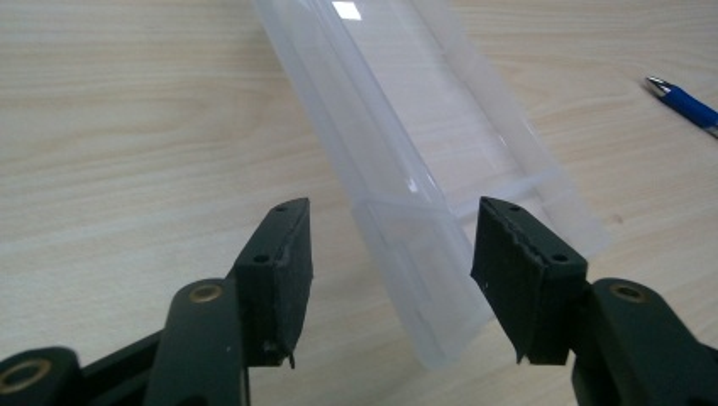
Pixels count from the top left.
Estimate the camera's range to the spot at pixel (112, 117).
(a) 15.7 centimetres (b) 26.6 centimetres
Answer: a
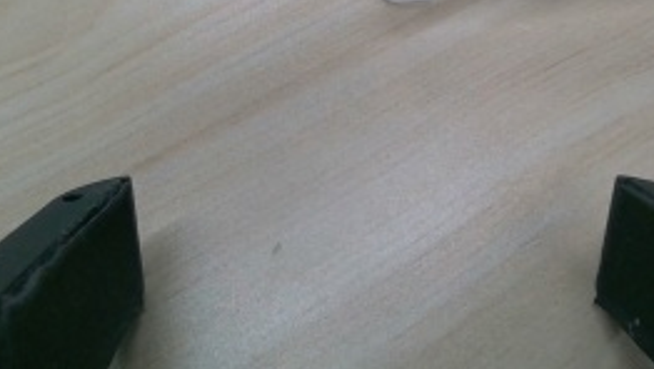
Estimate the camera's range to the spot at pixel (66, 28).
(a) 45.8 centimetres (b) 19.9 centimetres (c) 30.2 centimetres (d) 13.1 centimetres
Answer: d
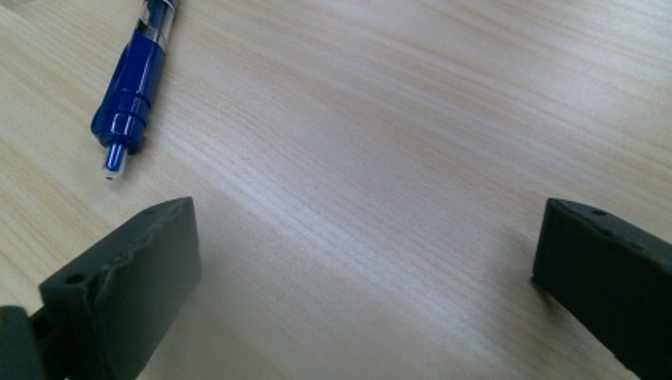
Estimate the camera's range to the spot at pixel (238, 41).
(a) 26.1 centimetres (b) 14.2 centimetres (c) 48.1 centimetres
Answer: b
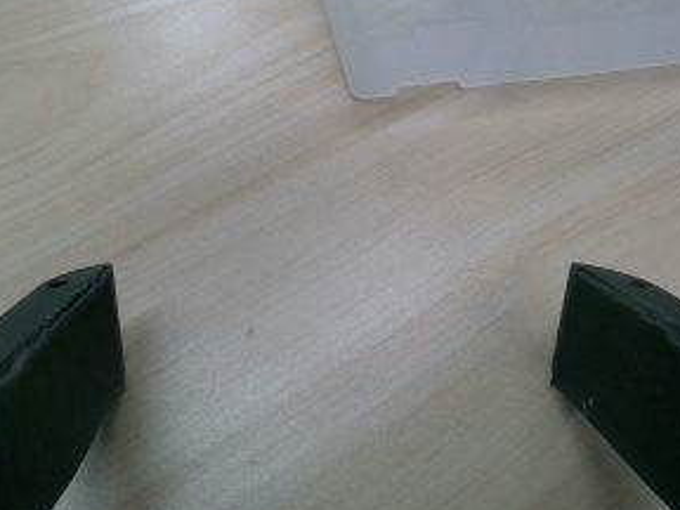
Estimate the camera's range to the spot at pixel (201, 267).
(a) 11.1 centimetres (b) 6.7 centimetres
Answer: a
